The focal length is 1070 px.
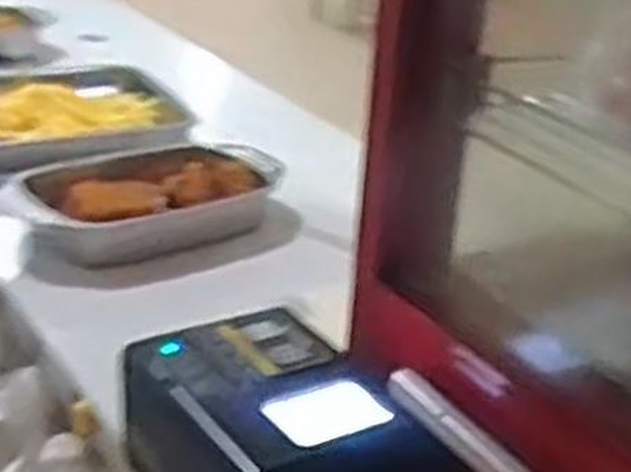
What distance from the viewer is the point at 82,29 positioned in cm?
209.6

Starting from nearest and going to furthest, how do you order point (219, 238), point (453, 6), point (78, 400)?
point (453, 6) → point (78, 400) → point (219, 238)

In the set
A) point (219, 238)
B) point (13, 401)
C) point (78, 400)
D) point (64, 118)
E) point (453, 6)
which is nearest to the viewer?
point (453, 6)

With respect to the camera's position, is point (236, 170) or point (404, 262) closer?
point (404, 262)

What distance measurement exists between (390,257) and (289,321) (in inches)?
4.33

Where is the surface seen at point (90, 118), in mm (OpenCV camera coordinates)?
(-316, -164, 1530)

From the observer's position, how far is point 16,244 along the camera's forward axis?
1.276 meters

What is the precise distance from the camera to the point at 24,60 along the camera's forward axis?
1.819 m

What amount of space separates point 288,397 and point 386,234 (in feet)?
0.442

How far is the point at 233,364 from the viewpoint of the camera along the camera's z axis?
733mm

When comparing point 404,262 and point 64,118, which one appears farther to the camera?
point 64,118

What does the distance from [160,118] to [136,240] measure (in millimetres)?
387

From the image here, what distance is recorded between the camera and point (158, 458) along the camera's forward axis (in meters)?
0.746

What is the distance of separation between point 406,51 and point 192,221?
52.9cm

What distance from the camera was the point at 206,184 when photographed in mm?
1265

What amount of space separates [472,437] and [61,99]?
110.1 centimetres

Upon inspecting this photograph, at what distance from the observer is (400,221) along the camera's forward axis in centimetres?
74.3

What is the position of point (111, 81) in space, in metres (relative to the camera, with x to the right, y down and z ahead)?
(-0.313, -0.236, 1.677)

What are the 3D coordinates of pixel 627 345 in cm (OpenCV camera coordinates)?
(22.1, 7.7, 74.6)

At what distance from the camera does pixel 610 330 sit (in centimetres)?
75.7

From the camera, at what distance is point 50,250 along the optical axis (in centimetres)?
113.3

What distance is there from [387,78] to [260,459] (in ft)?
0.865

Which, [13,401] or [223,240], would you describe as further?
[223,240]
